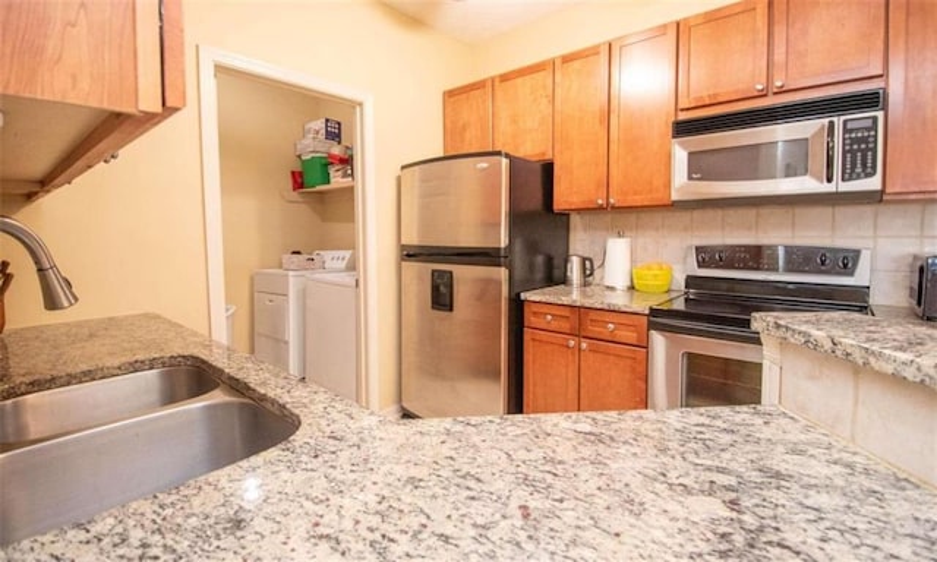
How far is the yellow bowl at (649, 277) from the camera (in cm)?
243.9
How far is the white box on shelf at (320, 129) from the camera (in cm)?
345.9
